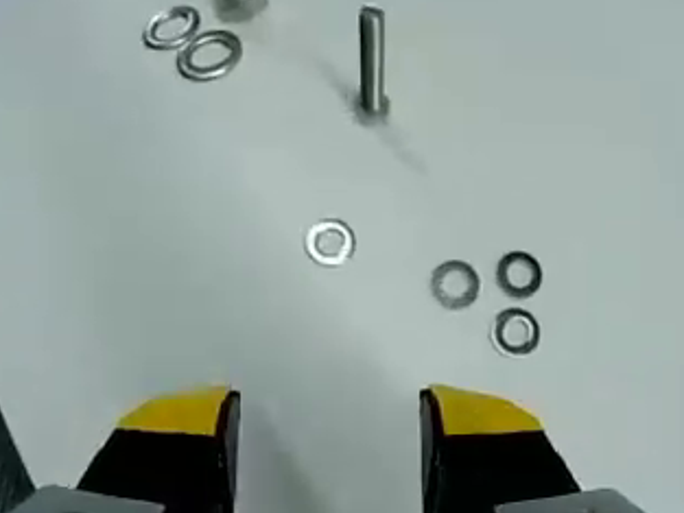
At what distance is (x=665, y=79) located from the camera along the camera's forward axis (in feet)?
0.679

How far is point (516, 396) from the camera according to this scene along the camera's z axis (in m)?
0.162

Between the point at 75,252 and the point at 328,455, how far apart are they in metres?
0.142

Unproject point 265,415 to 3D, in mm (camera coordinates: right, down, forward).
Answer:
(-27, 60, 165)

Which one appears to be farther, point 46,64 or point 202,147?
point 46,64

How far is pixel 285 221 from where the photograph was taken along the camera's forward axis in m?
0.190

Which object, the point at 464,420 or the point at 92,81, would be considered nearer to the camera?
the point at 464,420

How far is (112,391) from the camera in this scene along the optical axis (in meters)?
0.168

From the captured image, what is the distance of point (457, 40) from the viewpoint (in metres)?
0.220

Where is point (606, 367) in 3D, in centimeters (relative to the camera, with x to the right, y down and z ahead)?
(10.7, 4.9, 16.2)

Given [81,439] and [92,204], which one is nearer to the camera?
[81,439]

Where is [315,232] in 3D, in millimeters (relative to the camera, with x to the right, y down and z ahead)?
(-11, -10, 188)

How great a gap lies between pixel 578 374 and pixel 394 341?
76 millimetres

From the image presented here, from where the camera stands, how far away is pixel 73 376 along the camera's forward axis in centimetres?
17.0

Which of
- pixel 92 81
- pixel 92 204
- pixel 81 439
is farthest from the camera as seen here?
pixel 92 81

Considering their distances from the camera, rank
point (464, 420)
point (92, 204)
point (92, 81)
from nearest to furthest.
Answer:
point (464, 420) < point (92, 204) < point (92, 81)

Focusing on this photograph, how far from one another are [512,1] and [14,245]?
0.309 meters

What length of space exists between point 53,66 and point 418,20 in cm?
22.7

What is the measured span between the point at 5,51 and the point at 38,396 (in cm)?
25.0

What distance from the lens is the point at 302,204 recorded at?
0.631 ft

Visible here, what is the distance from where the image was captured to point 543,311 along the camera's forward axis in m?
0.172

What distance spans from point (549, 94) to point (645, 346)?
0.129 m

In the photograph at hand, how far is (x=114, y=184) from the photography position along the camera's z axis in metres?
0.200
